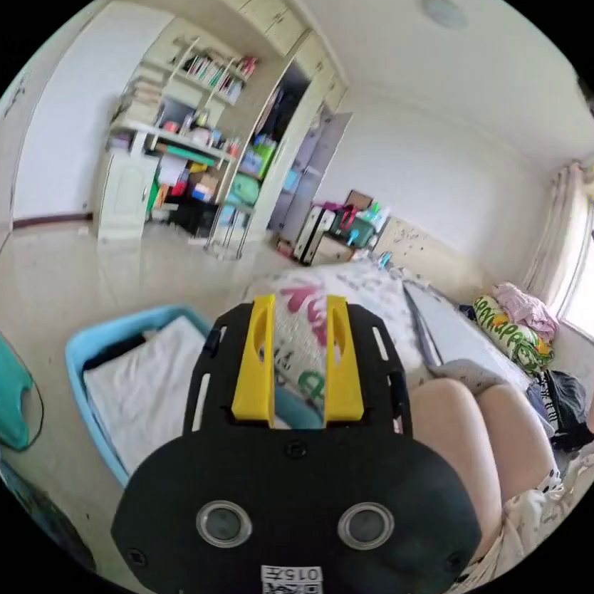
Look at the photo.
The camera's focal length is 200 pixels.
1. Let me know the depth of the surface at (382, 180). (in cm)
316.9 cm from the camera.
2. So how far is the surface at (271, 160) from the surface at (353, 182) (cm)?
163.2 cm
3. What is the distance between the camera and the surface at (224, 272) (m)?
That's 2.395 m.
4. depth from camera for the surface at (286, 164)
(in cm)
About 324.9 cm from the camera.
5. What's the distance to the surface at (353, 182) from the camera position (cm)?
It's 343.4 cm away.
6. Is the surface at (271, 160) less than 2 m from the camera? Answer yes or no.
no
